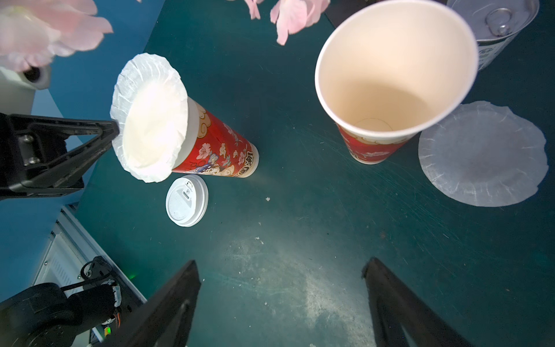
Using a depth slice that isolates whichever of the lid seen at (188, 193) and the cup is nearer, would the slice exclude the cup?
no
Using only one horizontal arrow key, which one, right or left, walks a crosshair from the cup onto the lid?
left
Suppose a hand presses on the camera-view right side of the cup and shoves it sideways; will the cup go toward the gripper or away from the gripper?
toward the gripper
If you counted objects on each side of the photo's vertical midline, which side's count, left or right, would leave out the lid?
right
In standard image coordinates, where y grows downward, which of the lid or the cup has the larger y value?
the lid
